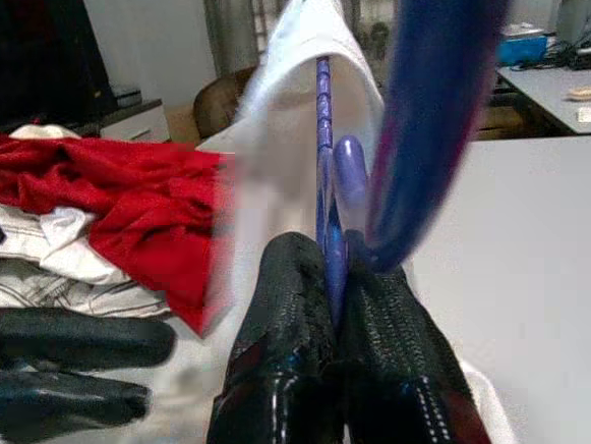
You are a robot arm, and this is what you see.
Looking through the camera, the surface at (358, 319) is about 6.5 cm away.
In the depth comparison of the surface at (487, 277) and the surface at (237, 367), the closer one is the surface at (237, 367).
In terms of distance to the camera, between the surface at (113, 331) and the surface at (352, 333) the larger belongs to the surface at (113, 331).
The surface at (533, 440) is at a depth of 22.0 cm.
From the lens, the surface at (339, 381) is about 6.2 cm away.
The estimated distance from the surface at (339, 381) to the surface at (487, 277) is 33.4 cm.
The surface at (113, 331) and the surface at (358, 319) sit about 11.6 cm from each other.
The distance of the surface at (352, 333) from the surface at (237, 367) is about 1.9 cm.
